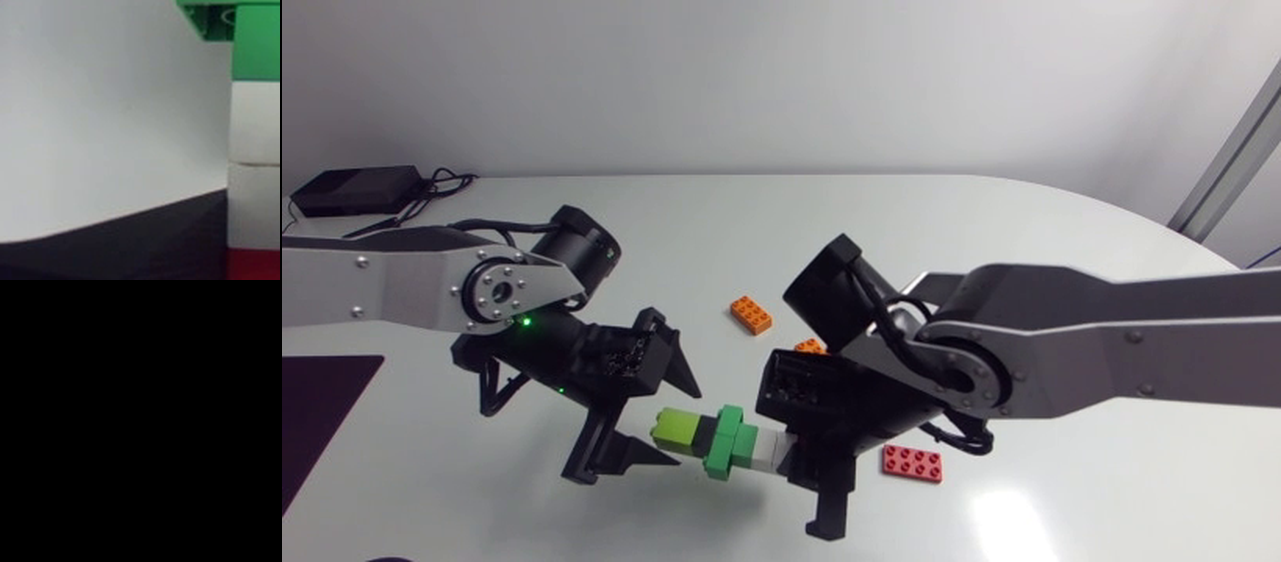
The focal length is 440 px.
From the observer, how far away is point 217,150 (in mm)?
194

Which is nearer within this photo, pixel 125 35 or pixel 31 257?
pixel 31 257

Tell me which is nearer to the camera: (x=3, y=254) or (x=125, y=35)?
(x=3, y=254)

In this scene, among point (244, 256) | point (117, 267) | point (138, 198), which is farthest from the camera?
point (138, 198)

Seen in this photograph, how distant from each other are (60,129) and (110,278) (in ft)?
0.573

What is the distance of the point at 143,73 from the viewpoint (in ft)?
0.691

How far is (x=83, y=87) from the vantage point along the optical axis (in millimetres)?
219

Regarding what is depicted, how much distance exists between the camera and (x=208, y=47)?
203 mm

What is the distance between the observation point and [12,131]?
0.747 ft

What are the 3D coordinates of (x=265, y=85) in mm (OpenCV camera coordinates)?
(29, -13, 99)

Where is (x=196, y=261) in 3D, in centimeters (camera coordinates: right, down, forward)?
(0.9, 2.2, 7.6)

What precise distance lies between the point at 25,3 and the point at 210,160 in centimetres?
13.9

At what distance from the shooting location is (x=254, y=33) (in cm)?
10.2

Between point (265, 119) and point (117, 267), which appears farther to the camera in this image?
point (265, 119)

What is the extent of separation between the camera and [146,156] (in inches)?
8.01

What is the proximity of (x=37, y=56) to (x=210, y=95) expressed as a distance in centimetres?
9.7

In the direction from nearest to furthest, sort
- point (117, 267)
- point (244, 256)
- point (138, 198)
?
point (117, 267), point (244, 256), point (138, 198)

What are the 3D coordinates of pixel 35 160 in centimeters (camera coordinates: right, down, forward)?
(-5.4, 1.1, 22.1)

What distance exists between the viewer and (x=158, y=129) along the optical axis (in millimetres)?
204

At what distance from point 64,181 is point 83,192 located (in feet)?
0.039

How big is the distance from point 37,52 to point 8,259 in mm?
191

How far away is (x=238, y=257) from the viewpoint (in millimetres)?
98

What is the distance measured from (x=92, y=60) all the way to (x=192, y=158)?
0.071m
